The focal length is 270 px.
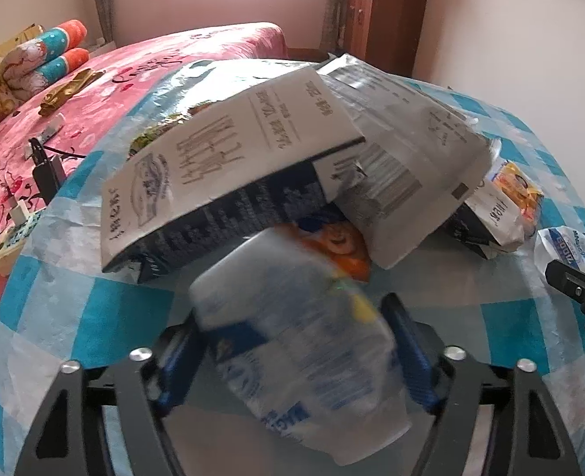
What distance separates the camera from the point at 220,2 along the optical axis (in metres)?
1.69

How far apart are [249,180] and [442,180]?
0.287ft

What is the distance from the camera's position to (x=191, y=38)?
1.01m

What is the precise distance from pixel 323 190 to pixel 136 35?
3.10 m

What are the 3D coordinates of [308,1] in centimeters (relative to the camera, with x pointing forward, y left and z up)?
(170.1, -12.8, 207.5)

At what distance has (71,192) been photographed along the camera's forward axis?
6.41 inches

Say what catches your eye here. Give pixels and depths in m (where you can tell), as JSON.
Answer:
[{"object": "wooden cabinet", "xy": [386, 15], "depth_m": 1.016}, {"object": "pink bed", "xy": [126, 73], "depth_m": 0.698}, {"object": "power strip", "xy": [14, 231]}, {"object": "orange wrapper", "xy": [338, 245], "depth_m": 0.118}]

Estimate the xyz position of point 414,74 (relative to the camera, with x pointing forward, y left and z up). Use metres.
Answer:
(1.249, -0.707, 0.946)

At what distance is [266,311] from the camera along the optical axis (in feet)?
0.30

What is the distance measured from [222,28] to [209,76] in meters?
1.28

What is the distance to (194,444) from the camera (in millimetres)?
85

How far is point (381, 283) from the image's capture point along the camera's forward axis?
13.6cm

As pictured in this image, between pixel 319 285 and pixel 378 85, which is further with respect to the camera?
pixel 378 85

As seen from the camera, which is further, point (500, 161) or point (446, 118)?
point (500, 161)

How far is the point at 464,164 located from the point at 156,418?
158 millimetres

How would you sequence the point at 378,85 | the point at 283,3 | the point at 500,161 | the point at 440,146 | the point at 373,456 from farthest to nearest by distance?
the point at 283,3
the point at 500,161
the point at 378,85
the point at 440,146
the point at 373,456

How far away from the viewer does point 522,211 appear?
158 mm

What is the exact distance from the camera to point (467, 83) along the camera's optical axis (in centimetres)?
77.2
